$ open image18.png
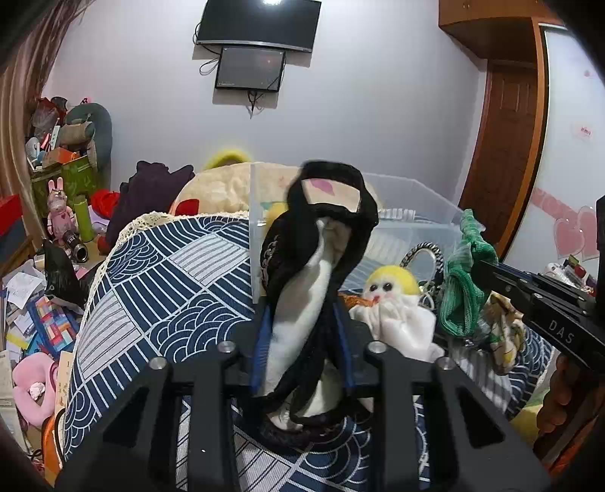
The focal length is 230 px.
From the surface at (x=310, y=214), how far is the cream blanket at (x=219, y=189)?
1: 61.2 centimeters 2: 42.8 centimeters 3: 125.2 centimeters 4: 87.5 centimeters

1

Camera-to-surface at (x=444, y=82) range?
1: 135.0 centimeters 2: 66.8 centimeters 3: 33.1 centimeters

1

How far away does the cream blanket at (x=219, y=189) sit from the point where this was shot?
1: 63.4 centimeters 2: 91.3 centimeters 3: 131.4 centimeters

1

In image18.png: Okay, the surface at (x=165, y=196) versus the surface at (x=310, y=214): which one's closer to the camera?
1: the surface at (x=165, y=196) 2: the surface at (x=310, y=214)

2

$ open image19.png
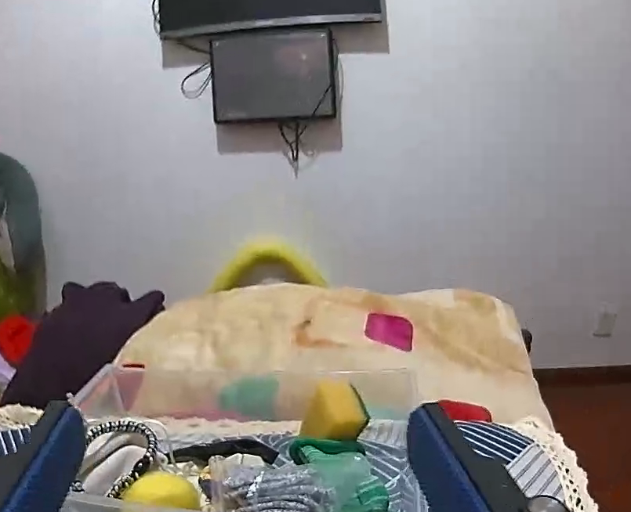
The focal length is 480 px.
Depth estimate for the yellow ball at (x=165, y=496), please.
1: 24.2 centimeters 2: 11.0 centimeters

1

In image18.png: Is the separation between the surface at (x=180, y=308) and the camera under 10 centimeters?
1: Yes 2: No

2

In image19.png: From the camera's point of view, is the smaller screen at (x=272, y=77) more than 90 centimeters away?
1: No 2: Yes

2

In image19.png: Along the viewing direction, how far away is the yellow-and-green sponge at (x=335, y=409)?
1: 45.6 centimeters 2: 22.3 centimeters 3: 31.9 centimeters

3

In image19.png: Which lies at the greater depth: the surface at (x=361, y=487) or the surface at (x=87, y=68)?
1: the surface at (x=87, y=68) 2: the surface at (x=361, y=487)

1

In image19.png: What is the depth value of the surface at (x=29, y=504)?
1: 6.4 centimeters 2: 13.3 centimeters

1

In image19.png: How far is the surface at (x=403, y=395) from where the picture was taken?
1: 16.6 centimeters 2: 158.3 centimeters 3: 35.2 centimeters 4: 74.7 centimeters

3

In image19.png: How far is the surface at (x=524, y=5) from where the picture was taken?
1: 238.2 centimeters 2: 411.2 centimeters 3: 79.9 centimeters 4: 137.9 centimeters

4

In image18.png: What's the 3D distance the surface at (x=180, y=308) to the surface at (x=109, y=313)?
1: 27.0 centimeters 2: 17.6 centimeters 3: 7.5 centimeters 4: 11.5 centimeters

3

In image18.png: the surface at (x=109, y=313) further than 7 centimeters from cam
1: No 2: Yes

2

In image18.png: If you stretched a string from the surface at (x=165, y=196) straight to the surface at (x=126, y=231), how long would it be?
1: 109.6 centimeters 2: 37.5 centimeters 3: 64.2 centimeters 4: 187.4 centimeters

2

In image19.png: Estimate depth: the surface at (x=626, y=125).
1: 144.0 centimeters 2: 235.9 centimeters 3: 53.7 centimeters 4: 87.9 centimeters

1

